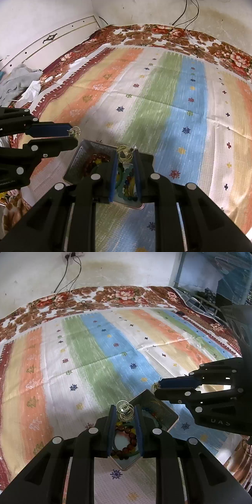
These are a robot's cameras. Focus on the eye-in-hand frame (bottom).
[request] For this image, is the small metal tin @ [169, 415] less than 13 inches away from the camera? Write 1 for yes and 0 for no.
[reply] 1
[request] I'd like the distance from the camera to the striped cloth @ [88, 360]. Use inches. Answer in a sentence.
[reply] The distance between the lens and the striped cloth @ [88, 360] is 14.6 inches.
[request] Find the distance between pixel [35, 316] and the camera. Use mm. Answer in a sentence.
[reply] Pixel [35, 316] sits 554 millimeters from the camera.
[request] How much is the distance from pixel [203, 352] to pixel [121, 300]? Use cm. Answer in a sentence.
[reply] Pixel [121, 300] lies at a distance from pixel [203, 352] of about 72.9 centimeters.
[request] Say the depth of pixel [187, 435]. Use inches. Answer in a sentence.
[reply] The distance from the camera to pixel [187, 435] is 8.9 inches.
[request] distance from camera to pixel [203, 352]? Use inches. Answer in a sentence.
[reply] Seen from the camera, pixel [203, 352] lies at a depth of 19.9 inches.
